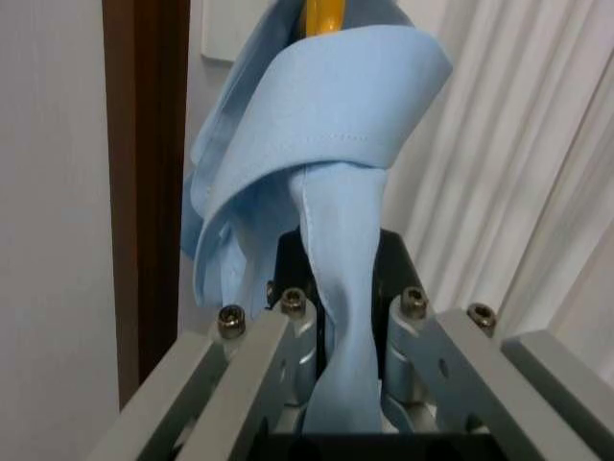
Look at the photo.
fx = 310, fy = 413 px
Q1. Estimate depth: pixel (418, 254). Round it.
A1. around 0.51 meters

